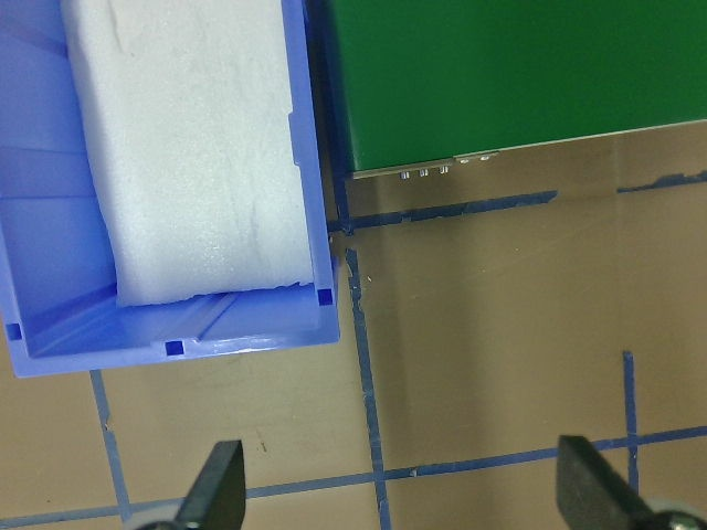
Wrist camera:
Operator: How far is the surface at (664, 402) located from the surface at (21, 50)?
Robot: 596 mm.
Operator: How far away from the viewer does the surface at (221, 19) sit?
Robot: 384 mm.
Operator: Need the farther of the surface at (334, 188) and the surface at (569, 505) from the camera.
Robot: The surface at (334, 188).
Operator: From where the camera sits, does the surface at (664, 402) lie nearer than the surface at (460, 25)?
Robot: No.
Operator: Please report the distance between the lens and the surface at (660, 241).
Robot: 455 mm.
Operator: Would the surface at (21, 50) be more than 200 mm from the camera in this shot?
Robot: Yes.
